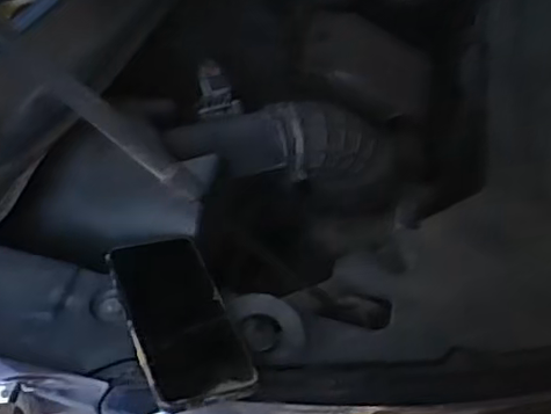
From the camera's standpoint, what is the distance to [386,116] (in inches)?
37.47

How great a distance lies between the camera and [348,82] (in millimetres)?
1013

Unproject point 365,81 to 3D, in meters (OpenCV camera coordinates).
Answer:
(0.125, -0.174, 1.024)

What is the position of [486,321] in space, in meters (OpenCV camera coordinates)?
(0.172, 0.094, 0.608)

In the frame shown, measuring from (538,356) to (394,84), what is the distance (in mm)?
438

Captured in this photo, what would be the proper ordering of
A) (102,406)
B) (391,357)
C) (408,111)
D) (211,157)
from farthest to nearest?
1. (408,111)
2. (211,157)
3. (391,357)
4. (102,406)

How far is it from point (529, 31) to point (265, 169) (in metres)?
0.454

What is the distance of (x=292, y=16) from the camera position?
1.098 m

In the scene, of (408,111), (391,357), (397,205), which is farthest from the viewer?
(408,111)

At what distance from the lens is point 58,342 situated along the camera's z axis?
53.2cm

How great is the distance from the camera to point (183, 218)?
2.038ft

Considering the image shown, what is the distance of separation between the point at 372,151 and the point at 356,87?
0.238 metres

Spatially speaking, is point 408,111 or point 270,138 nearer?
point 270,138

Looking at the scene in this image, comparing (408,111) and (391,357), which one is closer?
(391,357)

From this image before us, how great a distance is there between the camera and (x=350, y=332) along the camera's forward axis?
1.892 ft

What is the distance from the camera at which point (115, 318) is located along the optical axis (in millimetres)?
546

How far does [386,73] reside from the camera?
1.062m

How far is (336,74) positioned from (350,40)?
0.319 ft

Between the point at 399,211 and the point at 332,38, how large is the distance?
1.473 ft

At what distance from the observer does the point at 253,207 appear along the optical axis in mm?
745

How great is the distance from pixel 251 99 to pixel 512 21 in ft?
1.289

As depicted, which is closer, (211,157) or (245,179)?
(211,157)

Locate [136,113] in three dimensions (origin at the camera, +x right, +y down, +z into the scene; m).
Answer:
(-0.145, -0.098, 0.742)
